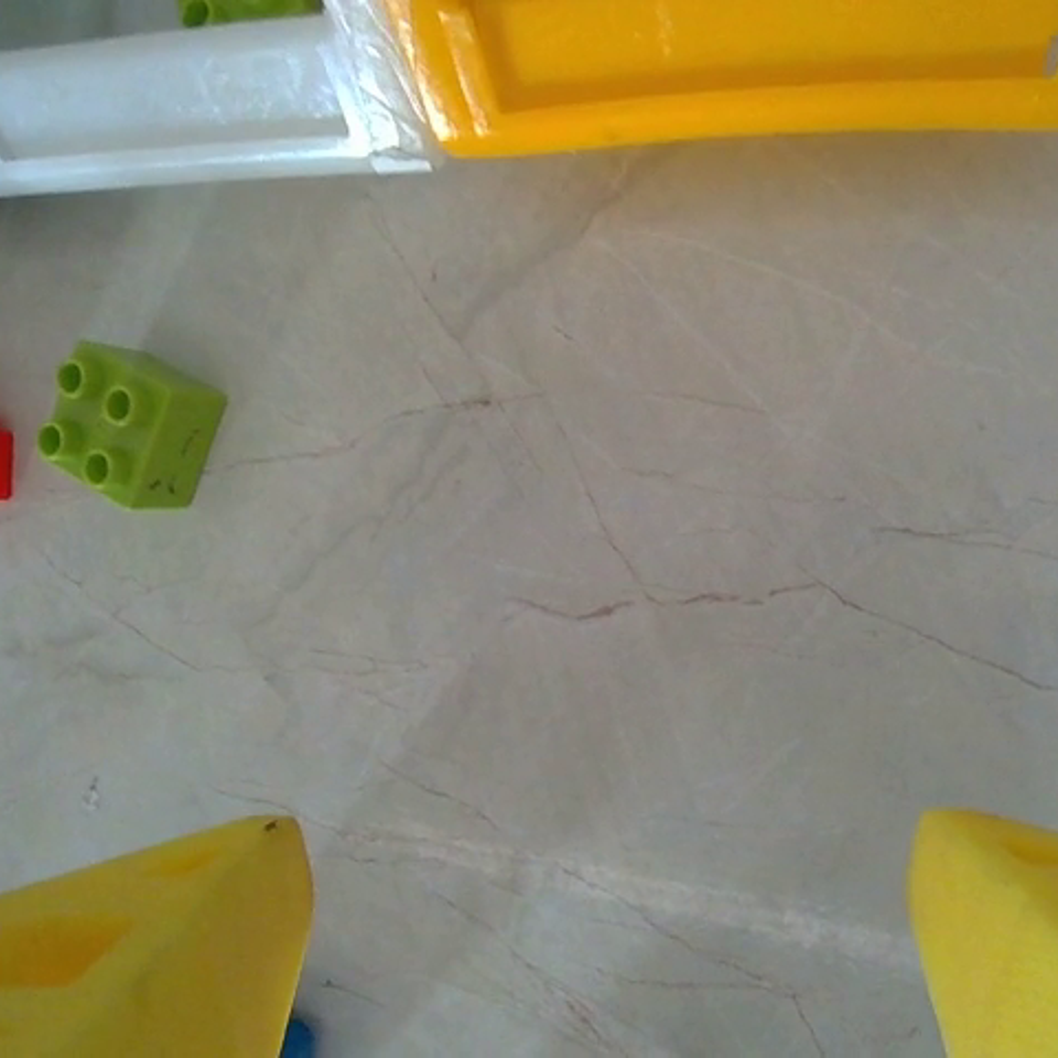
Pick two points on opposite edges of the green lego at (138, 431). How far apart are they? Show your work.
Actual span ≈ 3.6 cm
Endpoints: (58, 402), (205, 455)
Span in pixels = sqrt((205 - 58)^2 + (455 - 402)^2) = 156 px
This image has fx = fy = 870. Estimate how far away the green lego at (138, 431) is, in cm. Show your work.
Depth = focal length * actual span / span in pixels = 870 * 3.6 / 156 = 20.1 cm
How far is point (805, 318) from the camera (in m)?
0.173
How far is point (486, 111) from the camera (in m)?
0.152
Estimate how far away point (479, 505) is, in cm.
19.7
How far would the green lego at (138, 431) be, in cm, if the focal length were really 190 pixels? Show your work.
Depth = focal length * actual span / span in pixels = 190 * 3.6 / 156 = 4.4 cm
